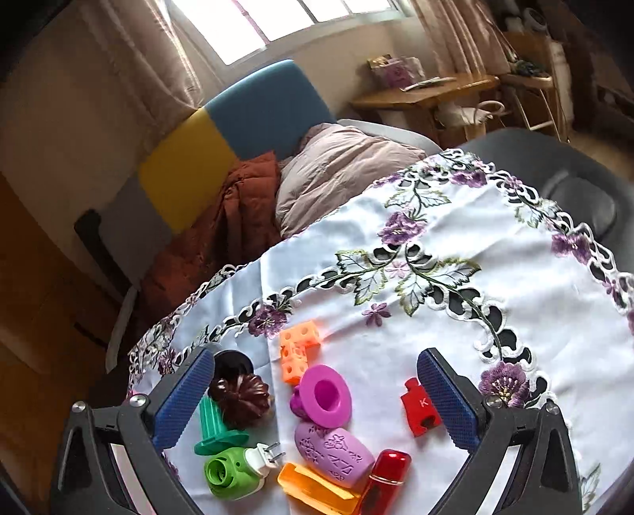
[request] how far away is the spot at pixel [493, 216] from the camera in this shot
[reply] Estimated at 0.224 meters.
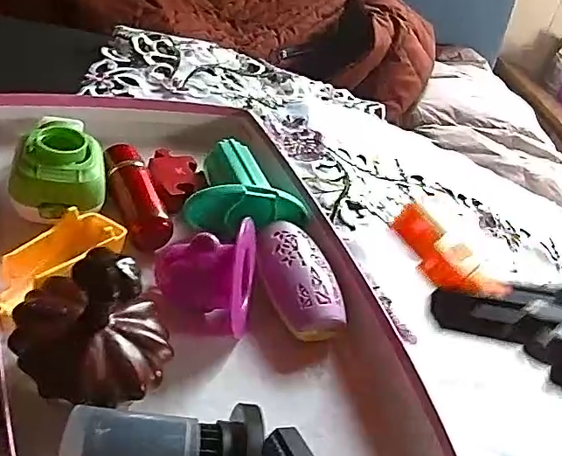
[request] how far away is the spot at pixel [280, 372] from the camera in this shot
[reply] Estimated at 0.249 meters.
